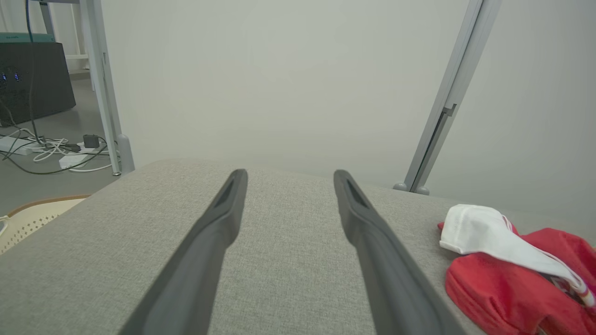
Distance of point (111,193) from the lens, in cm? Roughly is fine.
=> 33 centimetres
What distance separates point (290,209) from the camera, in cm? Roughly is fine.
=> 33 centimetres
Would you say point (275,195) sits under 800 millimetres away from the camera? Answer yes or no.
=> yes
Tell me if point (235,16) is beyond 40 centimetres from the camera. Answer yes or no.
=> yes
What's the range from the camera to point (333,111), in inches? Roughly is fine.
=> 26 inches
